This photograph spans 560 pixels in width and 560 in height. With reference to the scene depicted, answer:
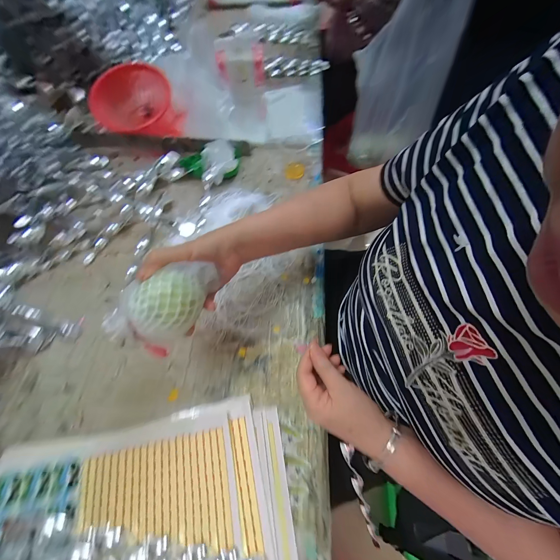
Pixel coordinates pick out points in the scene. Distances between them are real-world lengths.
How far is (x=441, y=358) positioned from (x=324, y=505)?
0.233 meters

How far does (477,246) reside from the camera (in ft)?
0.623

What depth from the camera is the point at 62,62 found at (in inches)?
26.98

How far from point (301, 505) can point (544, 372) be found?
285 mm

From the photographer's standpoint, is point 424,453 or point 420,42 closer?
point 424,453

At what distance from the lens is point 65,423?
12.81 inches

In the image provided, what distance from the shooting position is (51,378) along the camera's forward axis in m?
0.356

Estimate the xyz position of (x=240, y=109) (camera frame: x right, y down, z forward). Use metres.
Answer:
(-0.119, -0.511, 0.710)

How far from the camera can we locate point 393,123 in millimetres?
576

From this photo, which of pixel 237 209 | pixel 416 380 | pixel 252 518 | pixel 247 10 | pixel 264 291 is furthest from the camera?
pixel 247 10

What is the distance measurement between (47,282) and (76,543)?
0.391 meters

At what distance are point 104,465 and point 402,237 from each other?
445 millimetres

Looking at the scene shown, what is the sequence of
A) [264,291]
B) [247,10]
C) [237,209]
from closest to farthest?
[264,291]
[237,209]
[247,10]

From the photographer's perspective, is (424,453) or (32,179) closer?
(424,453)

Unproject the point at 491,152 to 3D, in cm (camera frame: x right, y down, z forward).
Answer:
(16.5, -9.9, 18.4)

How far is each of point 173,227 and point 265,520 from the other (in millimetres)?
467

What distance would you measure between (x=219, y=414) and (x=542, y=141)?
41.0cm

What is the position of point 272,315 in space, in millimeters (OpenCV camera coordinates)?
(-12, 59, 389)

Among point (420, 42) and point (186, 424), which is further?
point (420, 42)

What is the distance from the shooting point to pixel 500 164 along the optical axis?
0.179 meters

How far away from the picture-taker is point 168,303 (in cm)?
23.3

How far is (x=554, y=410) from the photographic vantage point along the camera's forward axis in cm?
15.2

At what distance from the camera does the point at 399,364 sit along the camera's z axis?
233 mm
